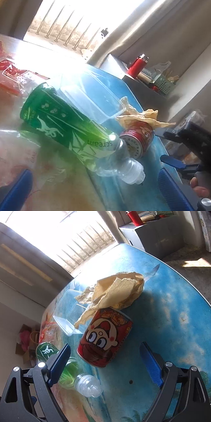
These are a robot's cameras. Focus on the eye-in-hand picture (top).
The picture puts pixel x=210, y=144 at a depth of 0.19 meters.
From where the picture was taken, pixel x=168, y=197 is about 0.09 meters away.
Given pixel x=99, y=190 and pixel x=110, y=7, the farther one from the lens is pixel x=110, y=7.
